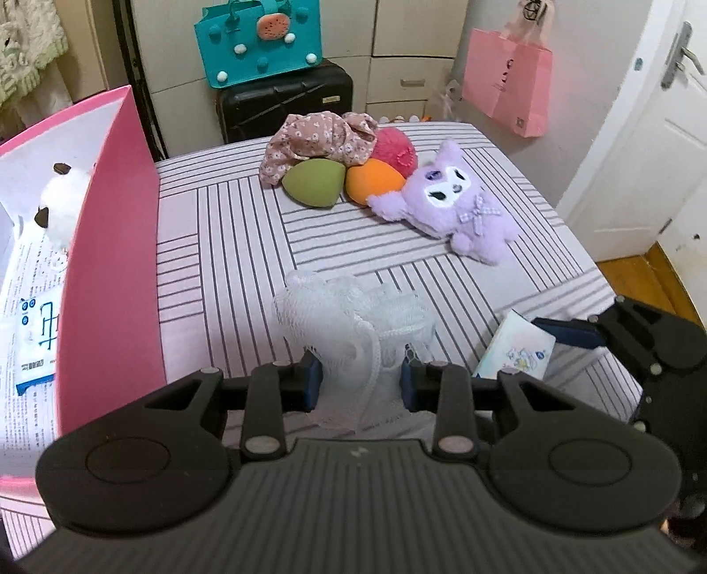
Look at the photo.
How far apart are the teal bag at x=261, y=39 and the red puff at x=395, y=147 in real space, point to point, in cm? 58.9
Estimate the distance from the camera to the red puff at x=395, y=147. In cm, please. 27.3
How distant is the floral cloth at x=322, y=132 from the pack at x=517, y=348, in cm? 20.5
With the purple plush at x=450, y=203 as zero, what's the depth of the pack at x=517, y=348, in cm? -5.4
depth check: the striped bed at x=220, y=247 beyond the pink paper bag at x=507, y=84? No.
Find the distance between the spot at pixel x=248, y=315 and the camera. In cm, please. 20.7
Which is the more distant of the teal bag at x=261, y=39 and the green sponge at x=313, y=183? teal bag
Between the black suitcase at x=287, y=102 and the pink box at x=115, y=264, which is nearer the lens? pink box
